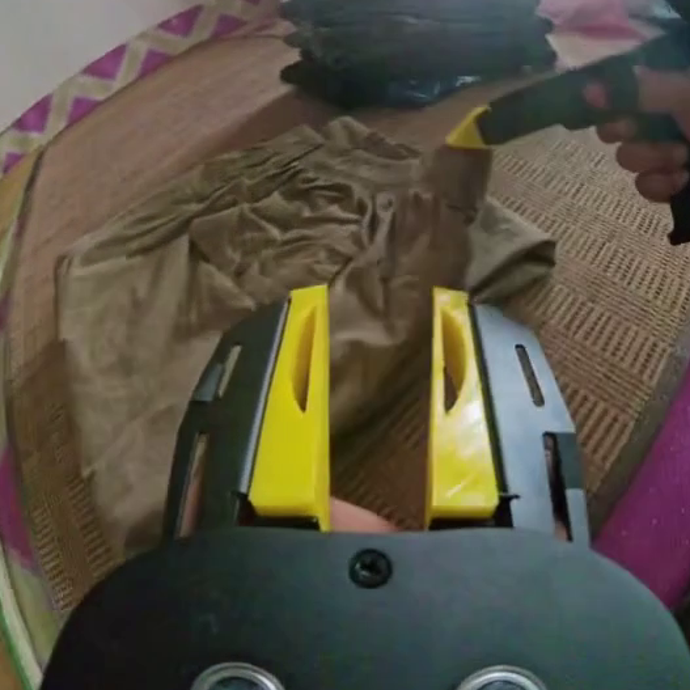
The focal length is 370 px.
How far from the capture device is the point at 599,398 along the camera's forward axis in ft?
0.83

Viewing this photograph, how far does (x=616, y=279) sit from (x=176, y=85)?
1.42 meters

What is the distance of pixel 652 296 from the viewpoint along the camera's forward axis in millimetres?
272

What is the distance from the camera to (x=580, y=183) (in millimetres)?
352

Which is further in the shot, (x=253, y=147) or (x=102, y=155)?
(x=102, y=155)

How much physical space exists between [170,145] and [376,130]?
0.51 metres

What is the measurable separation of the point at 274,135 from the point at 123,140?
0.61 metres

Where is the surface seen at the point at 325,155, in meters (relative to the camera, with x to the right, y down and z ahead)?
(-0.034, -0.278, 0.498)

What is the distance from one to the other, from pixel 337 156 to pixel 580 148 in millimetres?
347

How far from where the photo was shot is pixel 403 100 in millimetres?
501

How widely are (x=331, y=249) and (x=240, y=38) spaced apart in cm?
154.2

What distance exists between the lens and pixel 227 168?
1.812ft

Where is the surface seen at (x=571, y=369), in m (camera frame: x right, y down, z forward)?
(0.186, 0.026, 0.270)

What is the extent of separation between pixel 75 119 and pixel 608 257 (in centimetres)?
214.3

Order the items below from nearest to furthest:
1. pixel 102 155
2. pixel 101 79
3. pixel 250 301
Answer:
pixel 250 301, pixel 102 155, pixel 101 79

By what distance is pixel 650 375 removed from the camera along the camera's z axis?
24.3cm

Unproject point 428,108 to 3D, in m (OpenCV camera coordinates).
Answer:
(0.126, -0.366, 0.484)

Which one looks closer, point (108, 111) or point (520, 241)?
point (520, 241)

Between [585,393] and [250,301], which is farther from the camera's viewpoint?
[250,301]

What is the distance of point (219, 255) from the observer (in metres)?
0.43

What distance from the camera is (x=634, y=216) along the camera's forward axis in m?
0.31

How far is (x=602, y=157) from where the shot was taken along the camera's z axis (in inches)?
14.23

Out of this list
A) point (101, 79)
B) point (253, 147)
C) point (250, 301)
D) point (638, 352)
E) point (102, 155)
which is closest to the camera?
point (638, 352)
